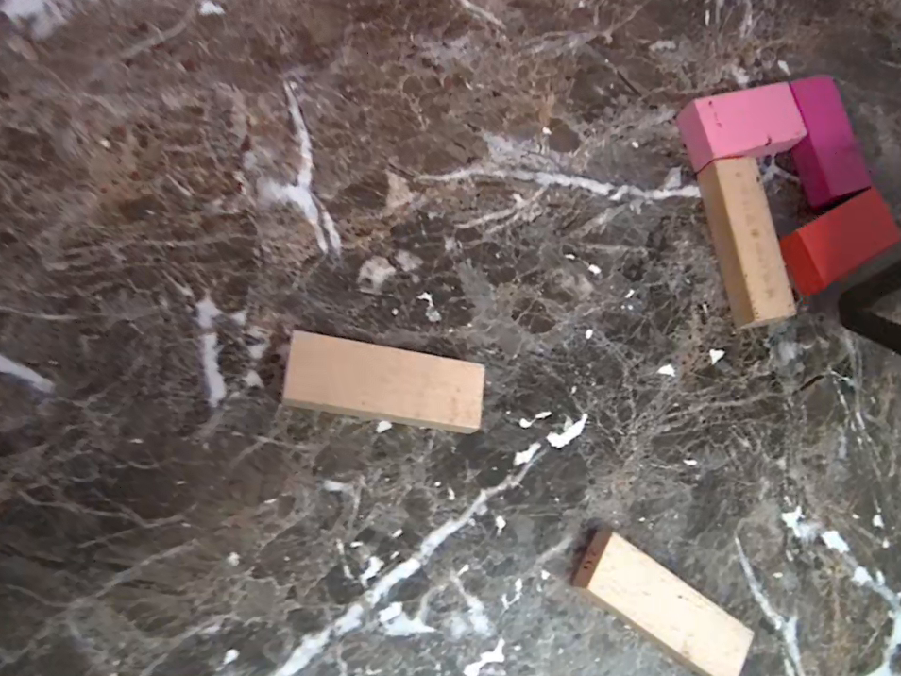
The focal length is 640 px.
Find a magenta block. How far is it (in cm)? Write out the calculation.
Position in the image: (827, 159)
Edge pixels: (798, 81), (842, 199)
Size in the image = sqrt((842 - 798)^2 + (199 - 81)^2) = 126 px
True size: about 6.1 cm
Distance from the camera = focal length * true size / size in the image = 640 * 6.1 / 126 = 31.0 cm
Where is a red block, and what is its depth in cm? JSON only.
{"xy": [852, 233], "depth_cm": 31.6}
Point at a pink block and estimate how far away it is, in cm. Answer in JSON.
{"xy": [745, 124], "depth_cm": 30.9}
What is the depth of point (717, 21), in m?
0.34
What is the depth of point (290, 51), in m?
0.27
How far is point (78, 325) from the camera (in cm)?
22.8
